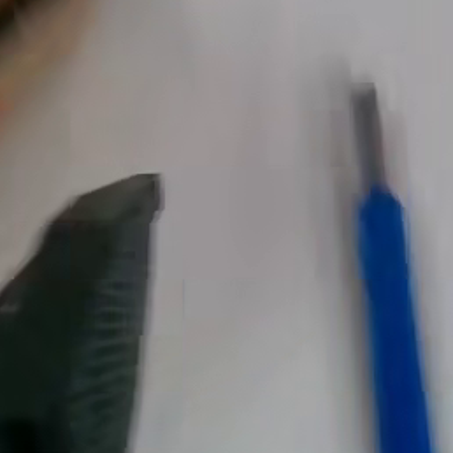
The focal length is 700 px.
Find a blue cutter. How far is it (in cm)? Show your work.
Pixel: (392, 323)
Edges: (368, 324), (415, 319)
Apparent size = sqrt((415 - 368)^2 + (324 - 319)^2) = 47 px
Real size ≈ 1.1 cm
Depth = focal length * real size / apparent size = 700 * 1.1 / 47 = 16.4 cm
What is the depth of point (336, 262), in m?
0.17
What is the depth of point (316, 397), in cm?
15.2
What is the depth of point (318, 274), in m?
0.16
